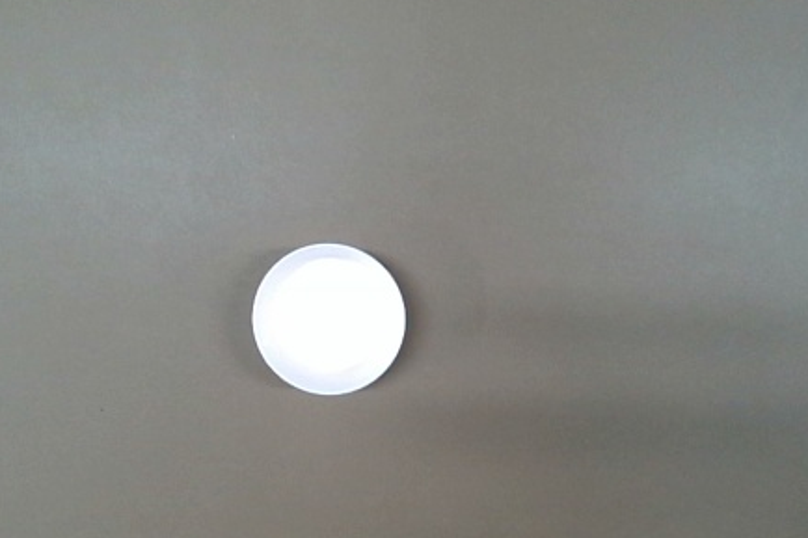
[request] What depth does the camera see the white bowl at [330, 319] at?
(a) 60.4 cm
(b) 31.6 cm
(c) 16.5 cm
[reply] a
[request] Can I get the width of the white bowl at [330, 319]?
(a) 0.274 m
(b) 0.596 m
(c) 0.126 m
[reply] c
